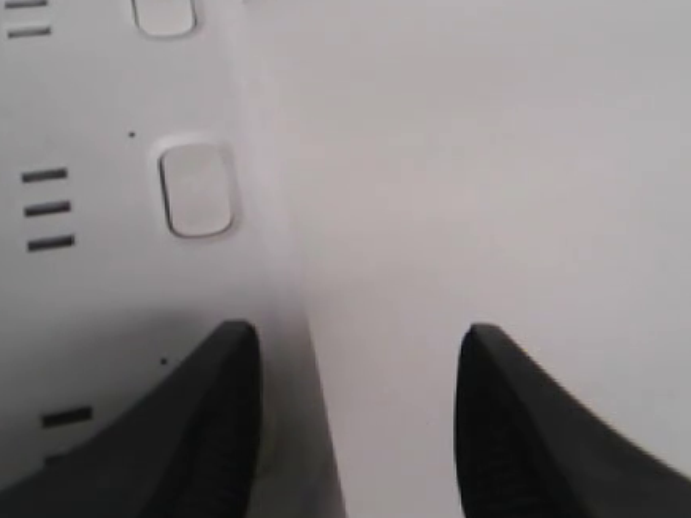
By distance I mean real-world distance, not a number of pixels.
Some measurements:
- measured distance pixel (143,26) to pixel (197,106): 2.0cm
- pixel (105,472) depth from viewpoint: 7.8cm
- closer one (pixel (430,365), pixel (232,403)): Pixel (232,403)
- depth to pixel (382,132): 18.5cm
- pixel (197,106) camera range: 14.8cm
